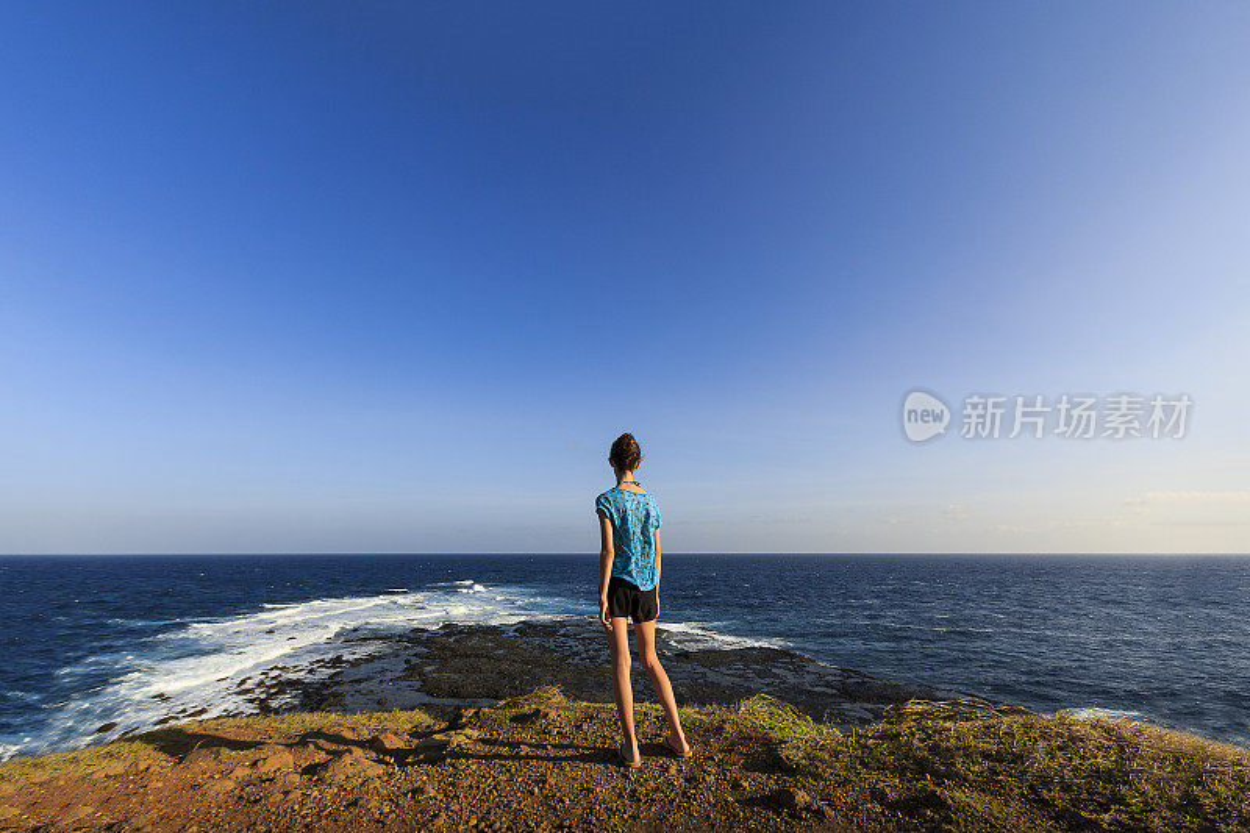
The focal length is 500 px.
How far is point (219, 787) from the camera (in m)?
4.578
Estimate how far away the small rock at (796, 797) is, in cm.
407.8
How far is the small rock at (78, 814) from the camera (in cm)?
434.4
